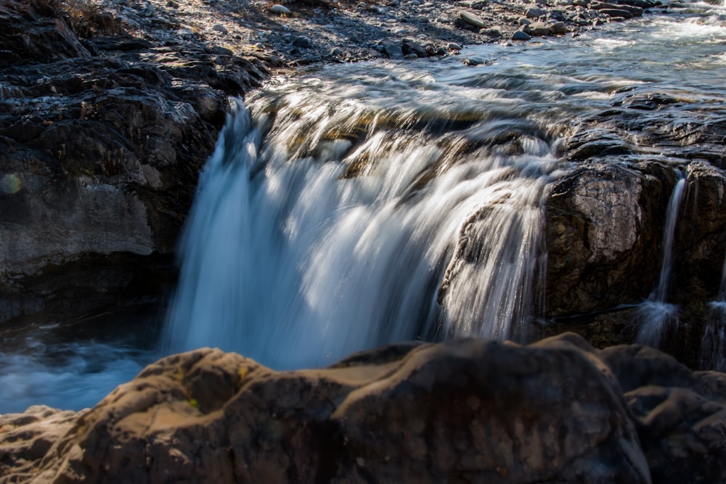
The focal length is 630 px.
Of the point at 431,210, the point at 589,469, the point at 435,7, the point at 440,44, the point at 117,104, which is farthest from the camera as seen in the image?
the point at 435,7

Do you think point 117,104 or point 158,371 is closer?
point 158,371

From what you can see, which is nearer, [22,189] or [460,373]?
[460,373]

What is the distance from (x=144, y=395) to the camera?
2.65 metres

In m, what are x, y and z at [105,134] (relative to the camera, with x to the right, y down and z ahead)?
(-2.75, -1.15, 6.77)

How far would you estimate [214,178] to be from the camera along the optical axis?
756 cm

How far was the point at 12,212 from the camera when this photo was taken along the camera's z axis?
6305 mm

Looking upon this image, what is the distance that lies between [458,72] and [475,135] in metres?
4.37

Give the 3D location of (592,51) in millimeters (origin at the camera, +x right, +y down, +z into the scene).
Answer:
(4309, -3567, 11883)

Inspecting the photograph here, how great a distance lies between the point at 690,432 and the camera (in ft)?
8.23

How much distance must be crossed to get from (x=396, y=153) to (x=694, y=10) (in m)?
14.4

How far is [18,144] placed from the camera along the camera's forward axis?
21.2 ft

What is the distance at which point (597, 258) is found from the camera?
14.9 feet

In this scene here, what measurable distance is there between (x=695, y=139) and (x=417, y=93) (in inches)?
165

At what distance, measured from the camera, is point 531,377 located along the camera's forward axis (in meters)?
2.40

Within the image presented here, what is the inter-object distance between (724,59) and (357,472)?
10.4 meters

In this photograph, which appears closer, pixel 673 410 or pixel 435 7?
pixel 673 410

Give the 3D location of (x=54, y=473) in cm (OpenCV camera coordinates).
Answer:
(-128, 96, 263)

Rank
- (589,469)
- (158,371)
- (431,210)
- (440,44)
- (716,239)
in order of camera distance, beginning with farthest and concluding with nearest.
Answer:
(440,44)
(431,210)
(716,239)
(158,371)
(589,469)

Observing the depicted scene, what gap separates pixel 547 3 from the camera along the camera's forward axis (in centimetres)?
1820

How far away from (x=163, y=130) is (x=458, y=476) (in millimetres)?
5869

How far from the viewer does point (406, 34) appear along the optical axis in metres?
14.4

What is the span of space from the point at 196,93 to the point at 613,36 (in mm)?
9825
